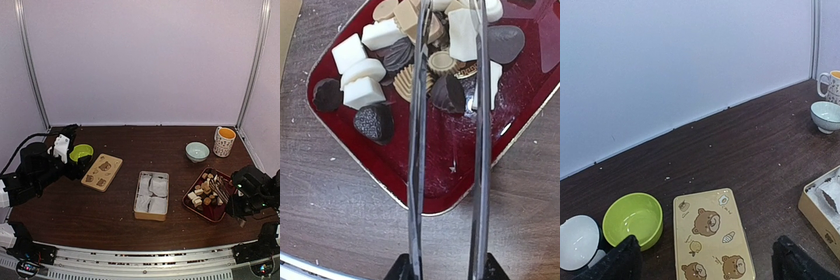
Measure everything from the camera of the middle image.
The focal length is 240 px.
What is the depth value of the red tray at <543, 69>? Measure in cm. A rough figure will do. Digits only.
16
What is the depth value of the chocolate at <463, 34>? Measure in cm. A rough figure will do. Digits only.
16
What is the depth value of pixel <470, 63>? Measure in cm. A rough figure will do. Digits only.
18
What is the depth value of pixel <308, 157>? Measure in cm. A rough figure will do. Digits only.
22
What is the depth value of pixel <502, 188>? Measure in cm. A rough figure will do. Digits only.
18
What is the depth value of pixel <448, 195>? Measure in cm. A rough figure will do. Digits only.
18
